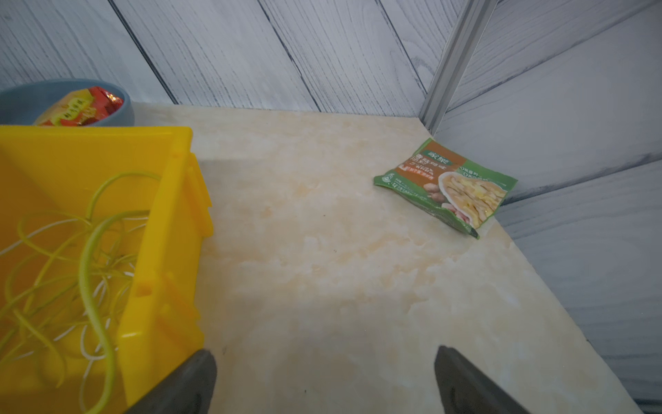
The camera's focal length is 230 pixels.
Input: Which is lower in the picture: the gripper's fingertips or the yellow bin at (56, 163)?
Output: the gripper's fingertips
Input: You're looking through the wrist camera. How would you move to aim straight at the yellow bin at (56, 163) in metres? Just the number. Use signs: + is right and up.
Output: [-0.179, 0.052]
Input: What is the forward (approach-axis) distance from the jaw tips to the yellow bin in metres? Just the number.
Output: 0.089
